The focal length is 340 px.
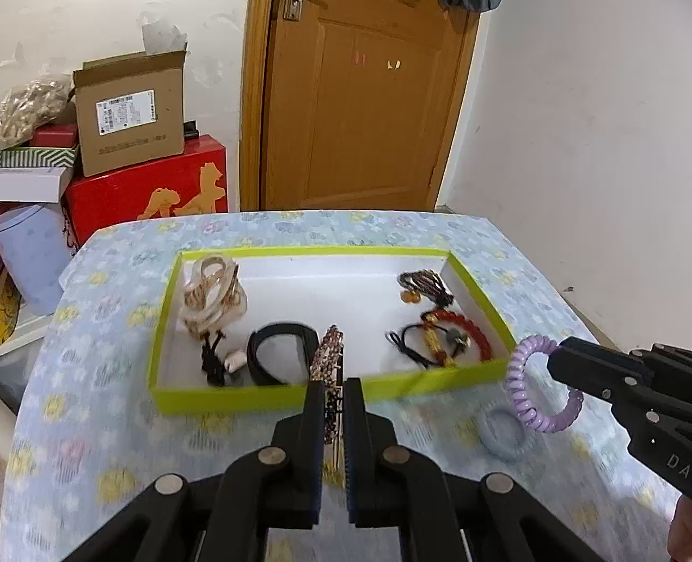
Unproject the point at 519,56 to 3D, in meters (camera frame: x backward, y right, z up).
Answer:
(-0.975, 0.693, 0.901)

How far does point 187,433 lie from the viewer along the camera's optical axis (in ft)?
0.609

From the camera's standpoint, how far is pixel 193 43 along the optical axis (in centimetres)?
62.8

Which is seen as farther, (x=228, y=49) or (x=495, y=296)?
(x=228, y=49)

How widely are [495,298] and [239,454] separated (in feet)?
0.996

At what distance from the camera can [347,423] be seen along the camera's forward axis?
0.091m

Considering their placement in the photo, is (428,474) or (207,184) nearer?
(428,474)

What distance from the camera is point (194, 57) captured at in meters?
0.654

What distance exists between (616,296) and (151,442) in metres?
1.348

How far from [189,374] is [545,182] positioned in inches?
51.71

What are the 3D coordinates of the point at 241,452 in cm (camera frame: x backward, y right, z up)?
(-18.3, -6.5, -10.7)

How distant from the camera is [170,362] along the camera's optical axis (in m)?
0.223

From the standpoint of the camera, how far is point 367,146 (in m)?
1.108

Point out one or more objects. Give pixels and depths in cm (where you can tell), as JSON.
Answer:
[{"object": "wooden door", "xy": [364, 81], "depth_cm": 93.7}, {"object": "beaded hair clip", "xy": [329, 358], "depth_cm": 14.3}, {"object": "black band", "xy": [277, 358]}, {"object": "pale blue hair tie", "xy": [503, 434]}, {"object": "green-rimmed white tray", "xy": [206, 399], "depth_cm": 18.7}, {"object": "red bead bracelet", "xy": [467, 334]}]

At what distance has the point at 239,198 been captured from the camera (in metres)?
0.988

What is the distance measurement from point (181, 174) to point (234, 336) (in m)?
0.593

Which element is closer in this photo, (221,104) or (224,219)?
(224,219)

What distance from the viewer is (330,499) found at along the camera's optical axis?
0.169m
